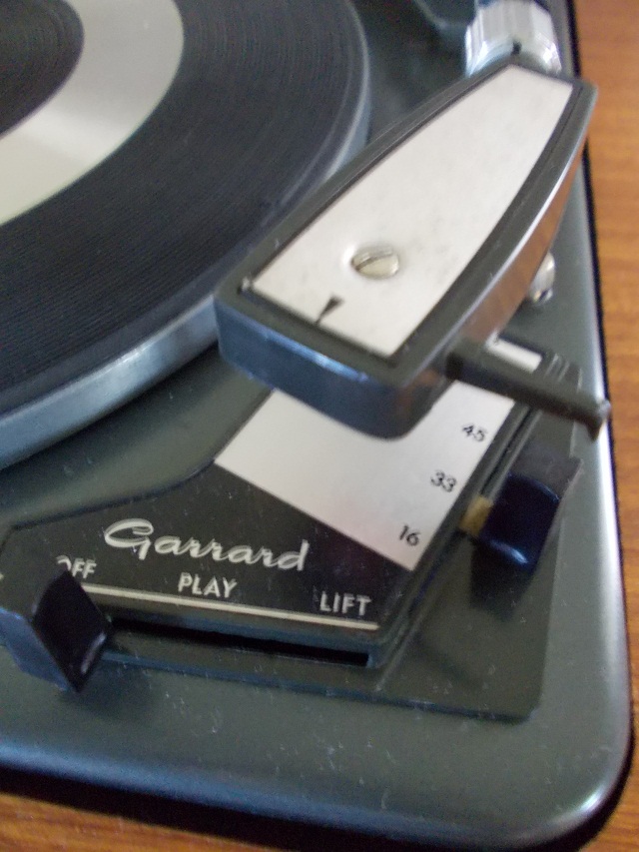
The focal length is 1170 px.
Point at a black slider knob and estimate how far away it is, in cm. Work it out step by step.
Location: (523, 506)
Edge pixels: (491, 553), (558, 452)
Size in the image = sqrt((558 - 491)^2 + (553 - 452)^2) = 121 px
Real size: about 1.8 cm
Depth = focal length * real size / size in the image = 1170 * 1.8 / 121 = 17.4 cm
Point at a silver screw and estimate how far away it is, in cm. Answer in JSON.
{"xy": [542, 282], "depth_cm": 21.1}
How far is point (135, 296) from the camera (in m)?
0.193
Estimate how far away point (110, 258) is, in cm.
19.8
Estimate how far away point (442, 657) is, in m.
0.174
